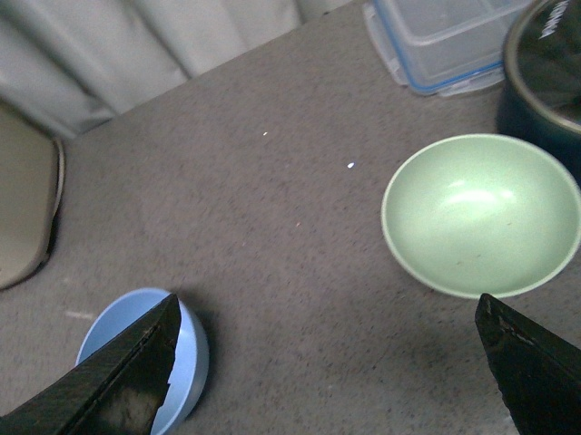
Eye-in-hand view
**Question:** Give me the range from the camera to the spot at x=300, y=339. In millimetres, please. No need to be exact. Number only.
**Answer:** 318

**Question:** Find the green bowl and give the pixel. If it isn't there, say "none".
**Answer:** x=482, y=215

